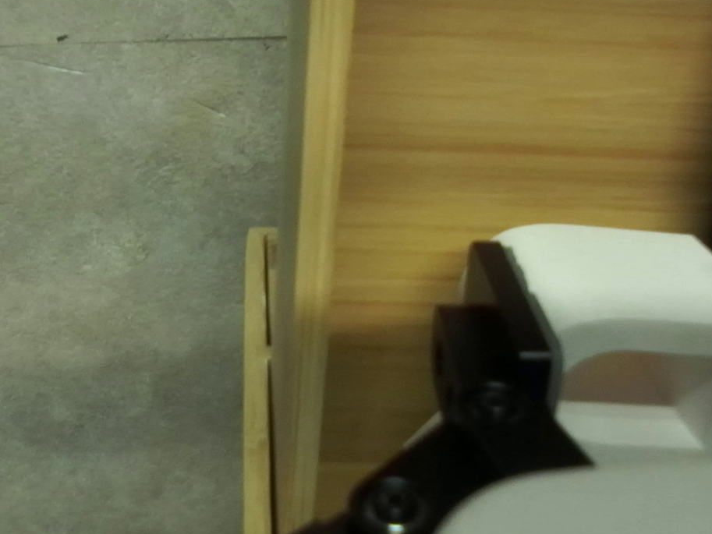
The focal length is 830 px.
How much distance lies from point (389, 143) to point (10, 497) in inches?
9.87

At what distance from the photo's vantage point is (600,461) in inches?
6.58

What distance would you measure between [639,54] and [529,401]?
109 millimetres

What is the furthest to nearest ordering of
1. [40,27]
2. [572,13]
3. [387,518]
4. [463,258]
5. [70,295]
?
[70,295]
[40,27]
[463,258]
[572,13]
[387,518]

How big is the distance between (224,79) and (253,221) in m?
0.052

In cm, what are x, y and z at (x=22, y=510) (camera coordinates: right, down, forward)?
(-14.3, 10.4, 35.1)

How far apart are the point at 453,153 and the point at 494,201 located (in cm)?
1.6

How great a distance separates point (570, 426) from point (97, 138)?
7.24 inches

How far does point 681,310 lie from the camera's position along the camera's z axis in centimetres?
15.7

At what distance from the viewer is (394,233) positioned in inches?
8.05

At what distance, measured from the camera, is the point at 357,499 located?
10.5 centimetres

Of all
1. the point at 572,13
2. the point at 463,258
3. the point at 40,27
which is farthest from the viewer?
the point at 40,27

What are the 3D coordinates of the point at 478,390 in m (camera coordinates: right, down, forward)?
(0.017, 0.017, 0.117)

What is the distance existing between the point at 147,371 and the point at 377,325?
0.141m

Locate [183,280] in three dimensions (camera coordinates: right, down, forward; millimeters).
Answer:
(-64, 5, 305)

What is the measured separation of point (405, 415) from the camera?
228mm

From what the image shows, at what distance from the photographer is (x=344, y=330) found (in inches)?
8.42

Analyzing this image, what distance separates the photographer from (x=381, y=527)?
0.101 metres

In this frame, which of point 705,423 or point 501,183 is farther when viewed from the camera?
point 501,183

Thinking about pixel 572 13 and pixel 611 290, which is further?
pixel 572 13

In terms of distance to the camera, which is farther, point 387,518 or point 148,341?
point 148,341

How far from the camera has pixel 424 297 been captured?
0.699ft

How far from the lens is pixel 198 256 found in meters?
0.301
